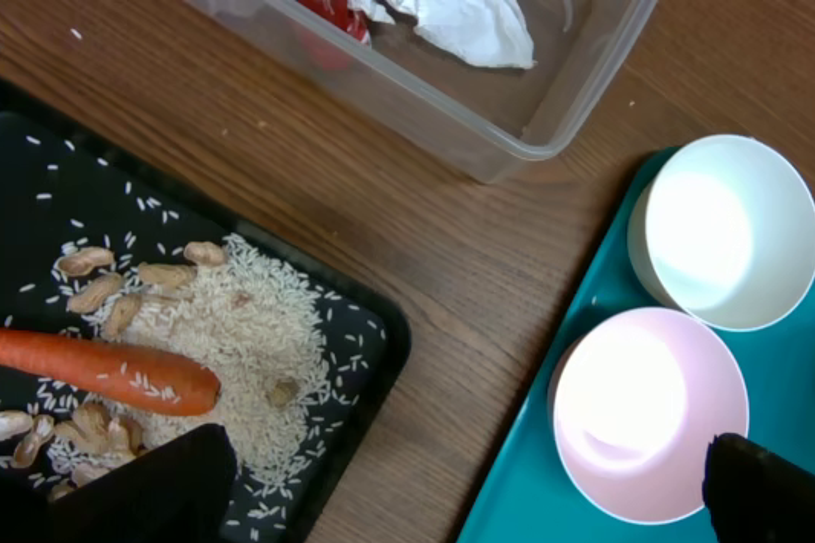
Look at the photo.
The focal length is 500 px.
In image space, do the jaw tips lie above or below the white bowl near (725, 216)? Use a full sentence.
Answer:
The jaw tips appear below the white bowl near (725, 216) in the camera image.
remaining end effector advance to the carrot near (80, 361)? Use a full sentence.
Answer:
The carrot near (80, 361) lies ahead of the gripper tips, along the gripper axis, by 13.5 centimetres.
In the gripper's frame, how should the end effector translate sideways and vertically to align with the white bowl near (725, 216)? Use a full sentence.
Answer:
The in-plane displacement from the gripper axis to the white bowl near (725, 216) amounts to 17.8 centimetres to the right and 4.2 centimetres down.
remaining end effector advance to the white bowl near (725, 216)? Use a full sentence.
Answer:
The white bowl near (725, 216) lies ahead of the gripper tips, along the gripper axis, by 26.0 centimetres.
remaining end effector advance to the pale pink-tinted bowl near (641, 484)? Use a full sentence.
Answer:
The pale pink-tinted bowl near (641, 484) lies ahead of the gripper tips, along the gripper axis, by 14.9 centimetres.
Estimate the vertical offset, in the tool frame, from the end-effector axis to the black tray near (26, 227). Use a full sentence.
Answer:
The up/down offset of the black tray near (26, 227) from the tool axis, in the tool frame, is 2.1 centimetres down.
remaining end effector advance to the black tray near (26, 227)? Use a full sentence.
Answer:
The black tray near (26, 227) lies ahead of the gripper tips, along the gripper axis, by 18.0 centimetres.
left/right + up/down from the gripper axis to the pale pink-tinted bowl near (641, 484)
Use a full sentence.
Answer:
The in-plane displacement from the gripper axis to the pale pink-tinted bowl near (641, 484) amounts to 10.6 centimetres to the right and 17.8 centimetres down.
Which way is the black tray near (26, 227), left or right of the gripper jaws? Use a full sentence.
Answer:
To grasp the black tray near (26, 227), the jaws have to slide left.
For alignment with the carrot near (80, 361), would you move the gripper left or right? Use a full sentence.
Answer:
The carrot near (80, 361) lies to the gripper's left.
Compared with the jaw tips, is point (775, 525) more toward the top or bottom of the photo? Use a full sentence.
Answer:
Point (775, 525) is nearer the bottom of the photo than the jaw tips.
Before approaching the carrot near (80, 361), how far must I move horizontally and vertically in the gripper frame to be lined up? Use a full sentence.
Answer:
To line the gripper up with the carrot near (80, 361) in its own frame, it should move 19.9 centimetres to the left and 7.7 centimetres down.
